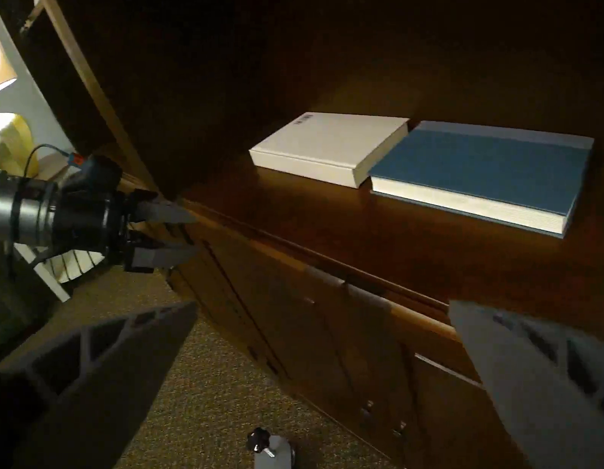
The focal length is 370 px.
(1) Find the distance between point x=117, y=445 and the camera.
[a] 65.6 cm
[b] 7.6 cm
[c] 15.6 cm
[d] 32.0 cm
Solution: b
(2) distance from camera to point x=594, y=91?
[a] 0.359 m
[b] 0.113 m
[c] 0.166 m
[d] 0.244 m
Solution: a
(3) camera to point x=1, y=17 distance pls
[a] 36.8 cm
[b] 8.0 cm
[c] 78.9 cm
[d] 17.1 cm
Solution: c
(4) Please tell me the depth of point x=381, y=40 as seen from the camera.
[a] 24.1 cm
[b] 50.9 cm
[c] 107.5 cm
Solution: b
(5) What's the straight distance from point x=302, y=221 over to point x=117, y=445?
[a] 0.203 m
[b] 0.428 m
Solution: b
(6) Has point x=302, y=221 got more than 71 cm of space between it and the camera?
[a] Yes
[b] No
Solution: b
